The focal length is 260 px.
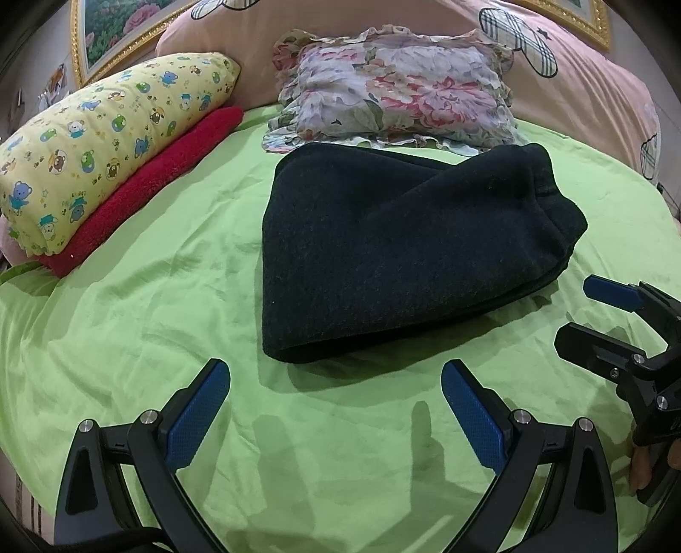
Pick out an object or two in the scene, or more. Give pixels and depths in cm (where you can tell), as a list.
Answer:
- wide green sheet (170,298): 18.2 cm
- yellow bear-print pillow (107,141)
- floral pillow (396,89): 31.3 cm
- big pink duvet (575,94)
- dark pants (396,251): 14.1 cm
- red towel (149,183): 29.9 cm

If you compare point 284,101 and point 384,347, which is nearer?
point 384,347

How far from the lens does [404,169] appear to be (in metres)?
0.179

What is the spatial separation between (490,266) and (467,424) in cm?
9.5

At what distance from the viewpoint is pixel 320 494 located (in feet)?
0.317

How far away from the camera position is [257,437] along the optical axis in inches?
4.60

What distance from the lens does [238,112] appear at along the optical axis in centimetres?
43.0

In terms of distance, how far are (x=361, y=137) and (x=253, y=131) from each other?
0.213 metres

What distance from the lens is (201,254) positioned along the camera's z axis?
21.1 cm

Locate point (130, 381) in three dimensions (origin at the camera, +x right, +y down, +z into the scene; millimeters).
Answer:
(-145, 68, 134)

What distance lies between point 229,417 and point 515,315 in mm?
203

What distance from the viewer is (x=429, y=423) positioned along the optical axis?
0.119m

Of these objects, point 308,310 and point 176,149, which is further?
point 176,149

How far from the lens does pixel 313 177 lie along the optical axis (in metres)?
0.166

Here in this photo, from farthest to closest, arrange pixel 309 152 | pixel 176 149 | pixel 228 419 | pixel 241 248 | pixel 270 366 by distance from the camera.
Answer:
pixel 176 149
pixel 241 248
pixel 309 152
pixel 270 366
pixel 228 419

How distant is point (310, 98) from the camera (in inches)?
13.99

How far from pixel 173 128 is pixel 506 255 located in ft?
1.610

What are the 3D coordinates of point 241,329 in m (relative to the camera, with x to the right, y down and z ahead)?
(-0.061, 0.028, 0.163)
